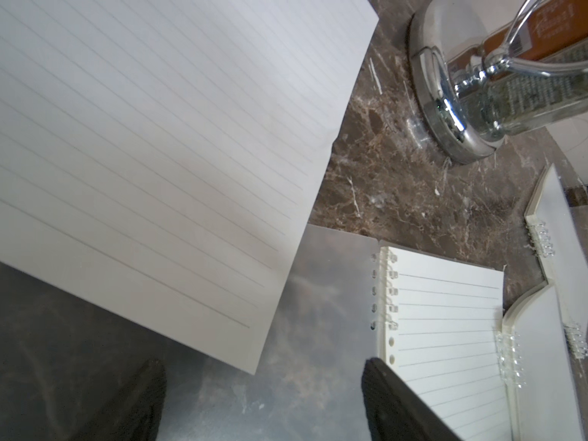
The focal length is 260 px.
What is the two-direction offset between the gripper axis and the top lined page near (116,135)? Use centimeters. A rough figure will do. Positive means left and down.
+6, -7
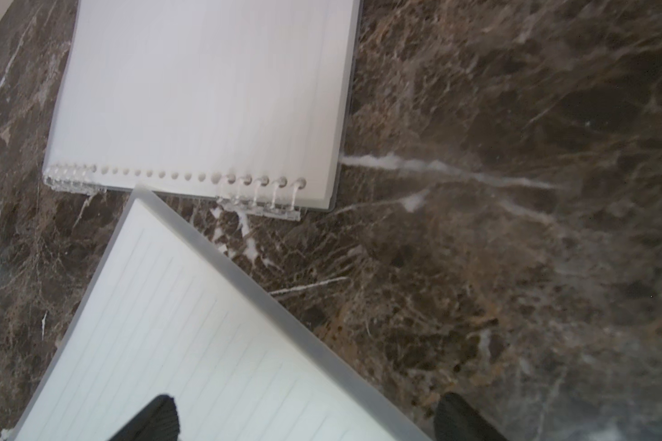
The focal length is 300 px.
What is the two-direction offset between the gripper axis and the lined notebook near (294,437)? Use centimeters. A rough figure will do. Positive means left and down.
+1, +4
